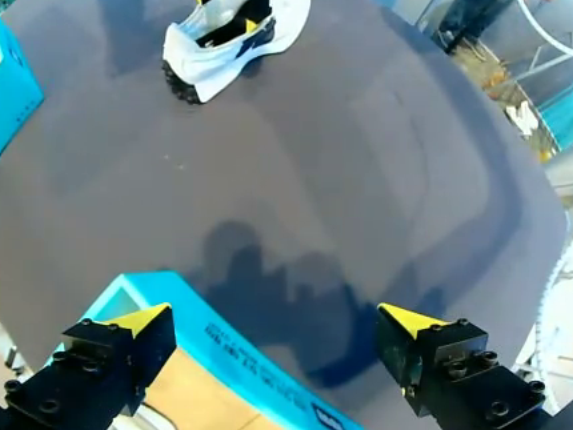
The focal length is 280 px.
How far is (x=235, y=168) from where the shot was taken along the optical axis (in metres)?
0.362

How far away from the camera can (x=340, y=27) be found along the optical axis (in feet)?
1.406

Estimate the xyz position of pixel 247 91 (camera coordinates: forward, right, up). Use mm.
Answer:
(383, -57, 182)

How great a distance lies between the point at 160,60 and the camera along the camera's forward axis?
14.84 inches

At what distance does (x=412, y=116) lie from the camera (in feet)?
1.349

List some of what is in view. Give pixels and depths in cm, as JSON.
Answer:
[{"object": "white shoe", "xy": [233, 45], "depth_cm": 31.7}]

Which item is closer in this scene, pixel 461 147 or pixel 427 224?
pixel 427 224

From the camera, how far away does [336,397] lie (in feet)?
1.073

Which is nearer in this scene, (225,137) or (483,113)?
(225,137)

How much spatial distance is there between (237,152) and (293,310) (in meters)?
0.219

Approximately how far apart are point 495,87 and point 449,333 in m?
2.068

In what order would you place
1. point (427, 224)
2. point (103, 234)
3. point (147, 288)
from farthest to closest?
point (427, 224) > point (103, 234) > point (147, 288)

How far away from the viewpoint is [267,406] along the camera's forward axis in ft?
0.632

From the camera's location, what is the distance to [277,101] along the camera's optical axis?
38.6cm

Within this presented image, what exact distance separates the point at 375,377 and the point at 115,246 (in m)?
0.399

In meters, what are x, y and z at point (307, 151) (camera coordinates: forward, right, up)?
(0.378, 0.028, 0.087)

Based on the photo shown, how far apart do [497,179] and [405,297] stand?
0.296m

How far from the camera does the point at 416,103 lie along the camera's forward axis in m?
0.417
